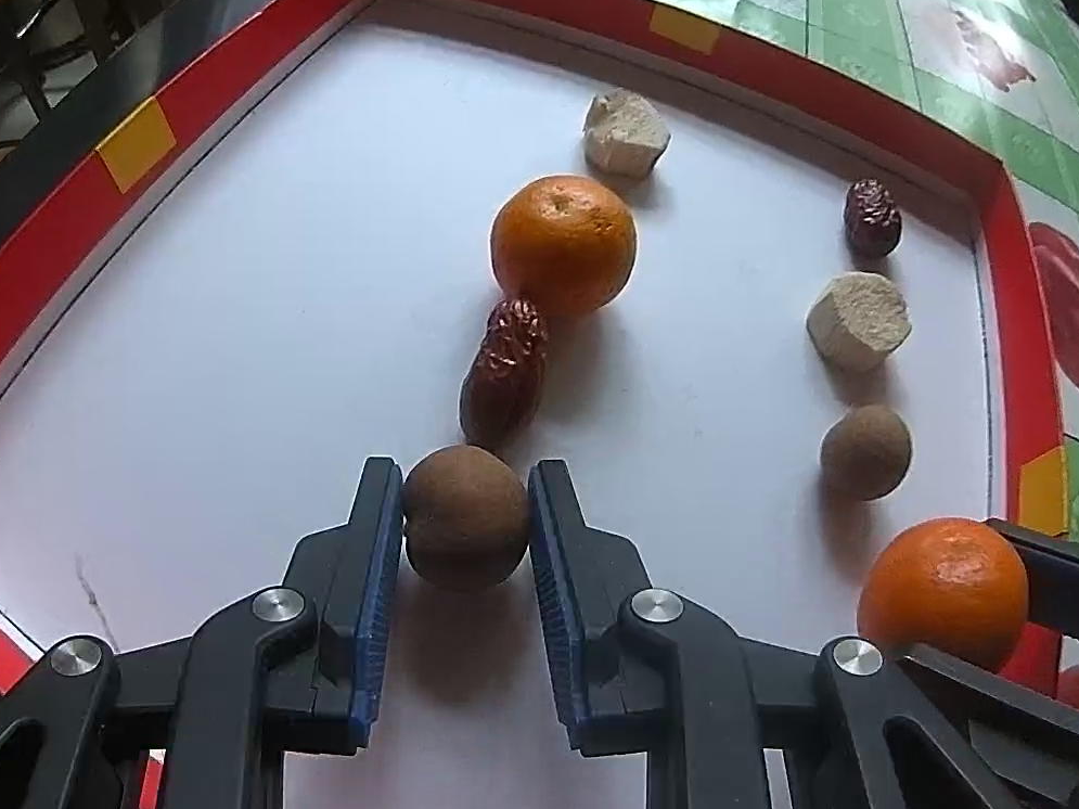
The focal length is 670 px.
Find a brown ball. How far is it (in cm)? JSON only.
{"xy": [467, 527], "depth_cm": 10.9}
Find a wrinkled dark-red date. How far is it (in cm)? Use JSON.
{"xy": [505, 370], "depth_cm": 13.4}
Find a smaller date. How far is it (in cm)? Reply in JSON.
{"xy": [872, 216], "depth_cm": 17.6}
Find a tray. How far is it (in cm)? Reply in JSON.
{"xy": [15, 289], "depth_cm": 14.5}
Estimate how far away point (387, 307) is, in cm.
16.6
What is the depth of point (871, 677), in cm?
6.1
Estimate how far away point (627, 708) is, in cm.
6.8
